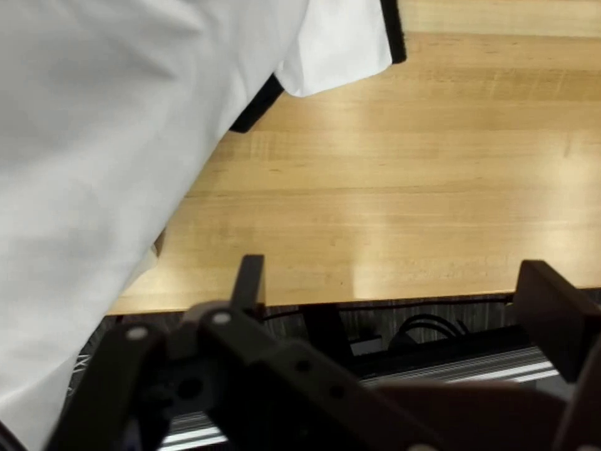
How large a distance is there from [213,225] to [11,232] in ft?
0.566

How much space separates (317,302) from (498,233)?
0.632ft

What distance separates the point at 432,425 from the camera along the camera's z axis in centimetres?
8.2

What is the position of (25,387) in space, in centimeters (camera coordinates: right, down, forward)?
(-16.2, 9.6, 27.5)

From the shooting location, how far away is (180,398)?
0.112 m

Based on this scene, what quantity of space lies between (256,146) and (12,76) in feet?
0.590

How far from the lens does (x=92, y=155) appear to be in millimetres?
252

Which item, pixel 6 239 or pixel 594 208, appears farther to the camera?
pixel 594 208

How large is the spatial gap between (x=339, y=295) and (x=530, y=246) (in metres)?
0.203

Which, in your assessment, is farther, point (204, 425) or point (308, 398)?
point (204, 425)

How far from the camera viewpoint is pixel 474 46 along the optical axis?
36.7 cm

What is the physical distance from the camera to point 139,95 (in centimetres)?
25.3

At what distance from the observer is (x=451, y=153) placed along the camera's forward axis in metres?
0.407

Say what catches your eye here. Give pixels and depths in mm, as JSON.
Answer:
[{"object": "cloth", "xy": [65, 151], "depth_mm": 247}]

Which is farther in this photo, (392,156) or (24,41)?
(392,156)

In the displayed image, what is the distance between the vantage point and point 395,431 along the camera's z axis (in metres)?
0.071

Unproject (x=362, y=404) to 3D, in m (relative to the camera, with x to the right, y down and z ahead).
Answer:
(0.011, 0.031, 0.078)

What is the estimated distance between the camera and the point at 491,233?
0.453m
